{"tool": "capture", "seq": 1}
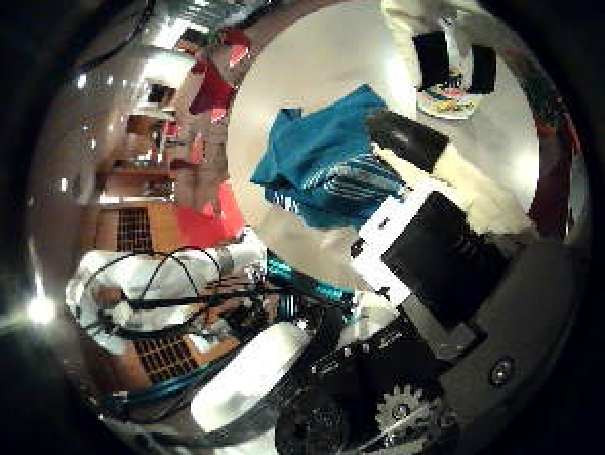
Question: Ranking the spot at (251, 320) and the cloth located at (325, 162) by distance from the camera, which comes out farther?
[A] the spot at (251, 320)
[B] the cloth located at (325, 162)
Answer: A

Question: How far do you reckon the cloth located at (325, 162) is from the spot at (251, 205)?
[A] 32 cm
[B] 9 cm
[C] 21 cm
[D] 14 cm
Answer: A

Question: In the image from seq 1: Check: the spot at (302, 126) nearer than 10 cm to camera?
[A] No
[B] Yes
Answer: A

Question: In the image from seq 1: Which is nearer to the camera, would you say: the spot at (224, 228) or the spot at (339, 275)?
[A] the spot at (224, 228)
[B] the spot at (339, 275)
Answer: B

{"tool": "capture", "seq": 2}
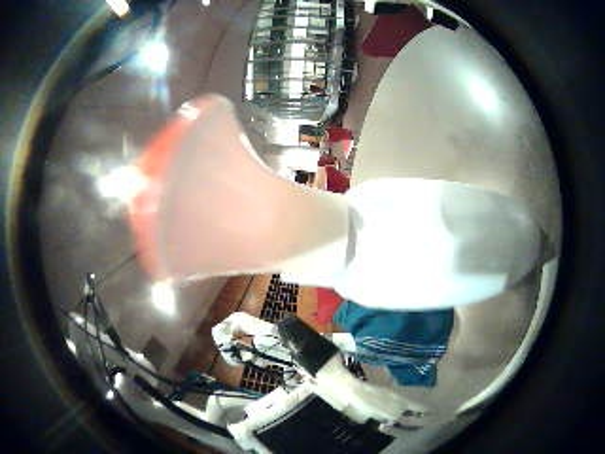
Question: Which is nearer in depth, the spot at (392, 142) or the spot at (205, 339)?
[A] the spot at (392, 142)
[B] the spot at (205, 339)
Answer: A

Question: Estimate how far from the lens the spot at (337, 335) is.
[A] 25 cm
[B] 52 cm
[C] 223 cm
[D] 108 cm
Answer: B

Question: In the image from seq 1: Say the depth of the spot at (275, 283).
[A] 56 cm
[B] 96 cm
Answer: A

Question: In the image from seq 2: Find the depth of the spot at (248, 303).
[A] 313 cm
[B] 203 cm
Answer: A

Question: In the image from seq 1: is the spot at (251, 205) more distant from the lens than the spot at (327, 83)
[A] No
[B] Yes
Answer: B

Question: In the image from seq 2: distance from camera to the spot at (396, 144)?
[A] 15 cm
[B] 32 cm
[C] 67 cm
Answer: B

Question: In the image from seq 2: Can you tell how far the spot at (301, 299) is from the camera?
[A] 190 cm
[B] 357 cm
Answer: B

